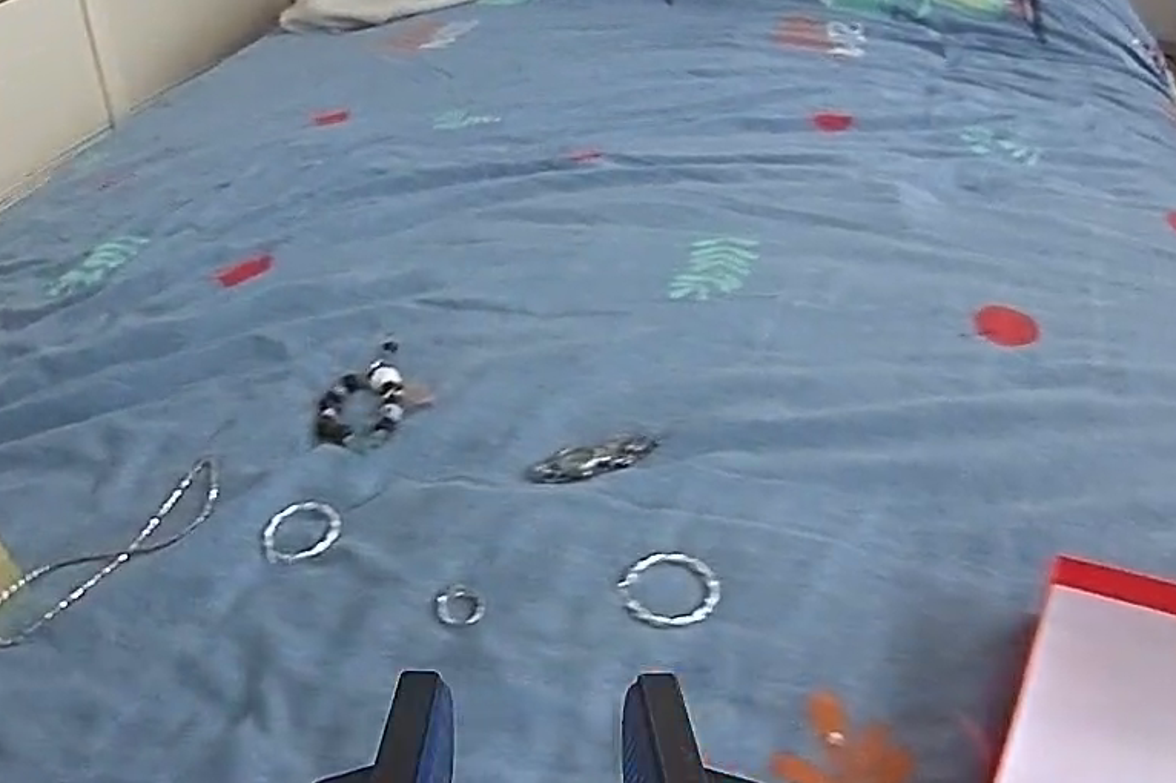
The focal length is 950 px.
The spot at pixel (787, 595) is 0 millimeters above the bed.
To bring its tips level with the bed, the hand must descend 199 millimeters.
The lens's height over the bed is 308 millimeters.
